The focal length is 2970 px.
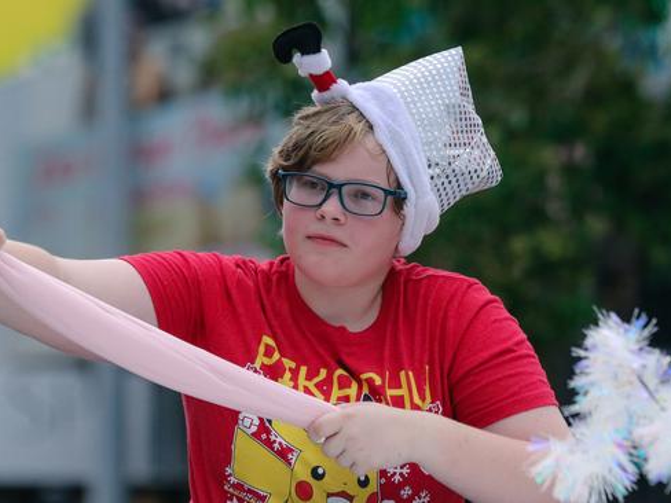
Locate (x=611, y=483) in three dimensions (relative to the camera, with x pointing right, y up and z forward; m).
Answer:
(0.43, -0.36, 4.63)

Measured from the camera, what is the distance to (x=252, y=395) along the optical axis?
4.94 metres

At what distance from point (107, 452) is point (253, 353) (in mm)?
12742

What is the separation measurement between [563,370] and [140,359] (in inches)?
374

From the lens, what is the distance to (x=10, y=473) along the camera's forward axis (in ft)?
75.3

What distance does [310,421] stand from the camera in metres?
4.89

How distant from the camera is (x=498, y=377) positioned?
17.4ft

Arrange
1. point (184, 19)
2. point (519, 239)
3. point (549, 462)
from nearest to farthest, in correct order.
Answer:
point (549, 462) < point (519, 239) < point (184, 19)

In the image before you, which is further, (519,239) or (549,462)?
(519,239)

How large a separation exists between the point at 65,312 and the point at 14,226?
59.4 feet

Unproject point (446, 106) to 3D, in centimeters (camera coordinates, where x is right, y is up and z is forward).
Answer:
(21, 27, 561)

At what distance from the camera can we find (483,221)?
39.4ft

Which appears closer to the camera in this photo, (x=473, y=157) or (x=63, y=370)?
(x=473, y=157)

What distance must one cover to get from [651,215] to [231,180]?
20.9 feet

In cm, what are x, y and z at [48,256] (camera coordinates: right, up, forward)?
(-50, -1, 520)

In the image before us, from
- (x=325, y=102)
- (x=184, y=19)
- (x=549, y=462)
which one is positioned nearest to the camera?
(x=549, y=462)

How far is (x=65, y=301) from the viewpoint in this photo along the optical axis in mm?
4894

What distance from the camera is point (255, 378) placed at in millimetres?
4949

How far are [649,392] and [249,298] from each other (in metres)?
1.02

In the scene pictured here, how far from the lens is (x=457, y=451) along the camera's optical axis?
4.89 m

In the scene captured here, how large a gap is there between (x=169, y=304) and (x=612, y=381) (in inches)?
37.5

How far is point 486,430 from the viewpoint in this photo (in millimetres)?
5231

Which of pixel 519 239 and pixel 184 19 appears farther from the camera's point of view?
pixel 184 19
